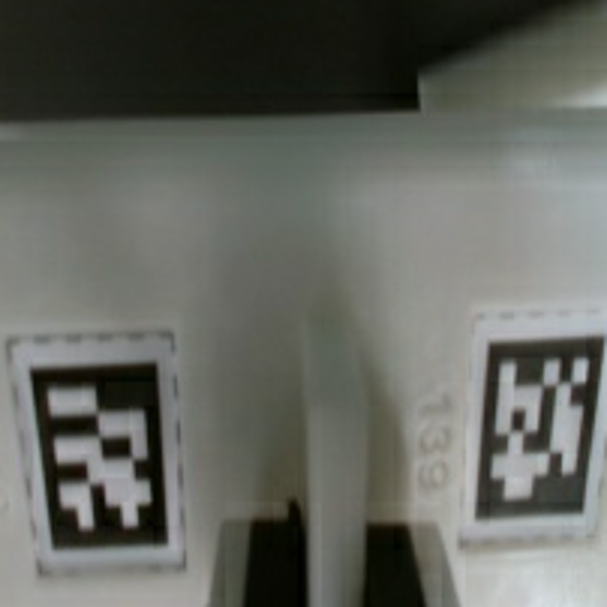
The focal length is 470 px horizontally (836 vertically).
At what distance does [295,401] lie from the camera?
79 mm

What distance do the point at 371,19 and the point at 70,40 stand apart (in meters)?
0.090

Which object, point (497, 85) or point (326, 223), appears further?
point (497, 85)

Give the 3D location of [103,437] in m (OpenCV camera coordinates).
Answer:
(-0.033, 0.013, 0.079)

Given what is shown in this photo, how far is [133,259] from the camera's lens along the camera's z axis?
0.074 meters

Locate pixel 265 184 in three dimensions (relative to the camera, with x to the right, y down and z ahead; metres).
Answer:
(-0.006, -0.010, 0.073)

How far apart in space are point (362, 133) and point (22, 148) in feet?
0.166

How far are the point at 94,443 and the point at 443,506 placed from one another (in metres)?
0.060

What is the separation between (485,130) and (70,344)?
2.68 inches

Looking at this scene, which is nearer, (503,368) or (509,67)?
(503,368)

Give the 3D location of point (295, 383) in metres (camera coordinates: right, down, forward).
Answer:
(-0.001, 0.007, 0.079)

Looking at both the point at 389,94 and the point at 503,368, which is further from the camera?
the point at 389,94

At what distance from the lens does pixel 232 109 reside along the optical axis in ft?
0.484

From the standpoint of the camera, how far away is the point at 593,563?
0.285 ft

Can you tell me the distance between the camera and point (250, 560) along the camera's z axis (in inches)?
2.91

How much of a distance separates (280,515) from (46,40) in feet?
0.382

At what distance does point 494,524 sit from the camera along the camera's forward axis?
85 mm

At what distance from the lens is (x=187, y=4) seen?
0.455 feet

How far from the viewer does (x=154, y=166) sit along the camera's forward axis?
0.072m

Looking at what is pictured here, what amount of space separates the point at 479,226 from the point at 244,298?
0.124 feet

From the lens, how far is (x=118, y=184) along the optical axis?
7.2cm
